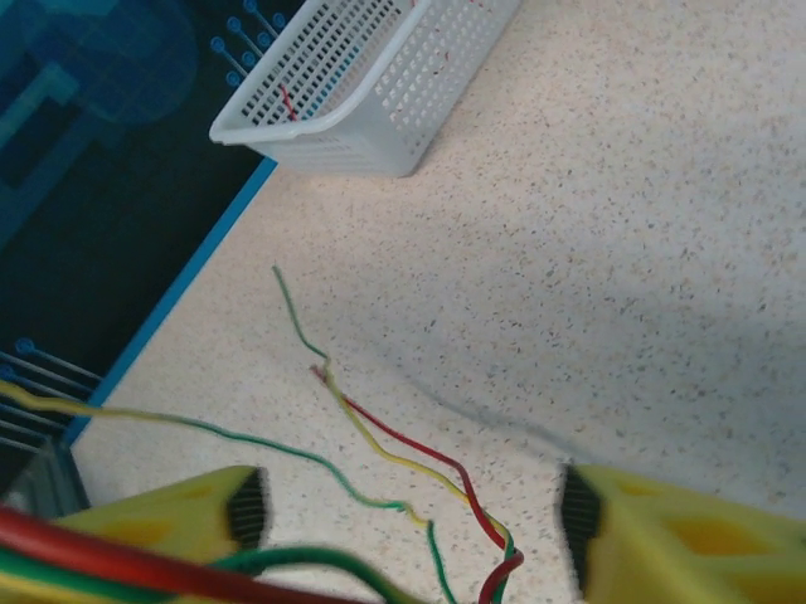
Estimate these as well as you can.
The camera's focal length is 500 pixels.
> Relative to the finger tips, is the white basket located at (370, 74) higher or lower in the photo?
Higher.
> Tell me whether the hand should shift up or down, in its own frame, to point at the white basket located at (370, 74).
Up.
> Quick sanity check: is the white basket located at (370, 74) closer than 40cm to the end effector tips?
Yes.
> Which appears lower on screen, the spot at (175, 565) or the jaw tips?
The spot at (175, 565).
